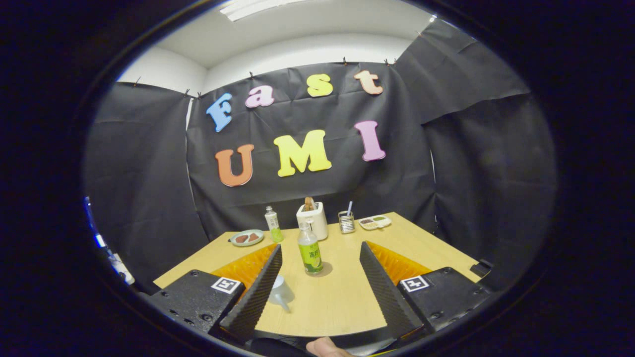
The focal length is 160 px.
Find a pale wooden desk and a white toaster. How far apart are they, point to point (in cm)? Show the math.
Pale wooden desk: at (342, 297), depth ~ 29.6 cm
White toaster: at (313, 220), depth ~ 68.4 cm
Offset in the image plane ~ 16.5 cm
Depth offset = 68.4 - 29.6 = 38.8 cm
Distance = sqrt(offset in the image plane**2 + depth offset**2) = sqrt(16.5**2 + 38.8**2) = 42.2 cm
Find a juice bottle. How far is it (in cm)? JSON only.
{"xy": [309, 252], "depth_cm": 42.1}
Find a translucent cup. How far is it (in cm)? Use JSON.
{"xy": [280, 293], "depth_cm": 28.1}
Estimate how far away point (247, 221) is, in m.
0.97
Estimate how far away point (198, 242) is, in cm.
91.9
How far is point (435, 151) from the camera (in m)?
0.86
